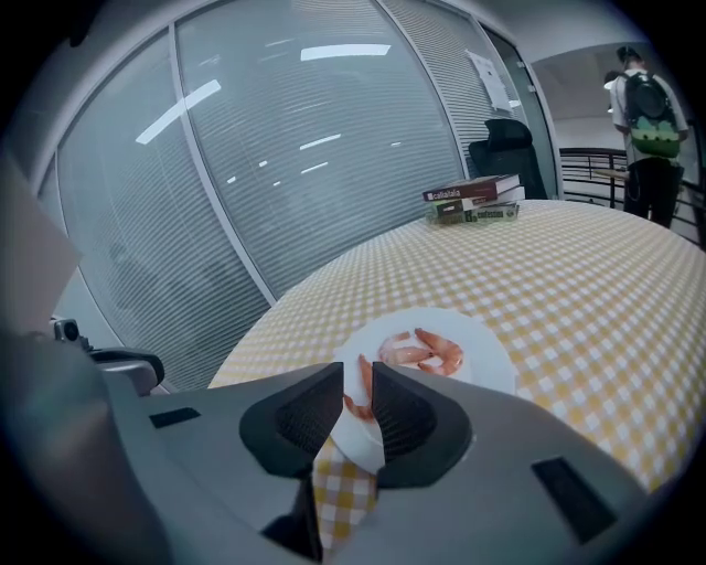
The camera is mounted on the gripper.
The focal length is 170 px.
What depth would a depth sensor at the camera report for the spot at <340, 222> (centimeters)?
Answer: 62.1 centimeters
Depth reading at the round white plate (centimeters)?
Answer: 10.0 centimeters
Find the distance between the spot at <243, 333> and the camera. I need it in centimeters.
Answer: 65.4 centimeters
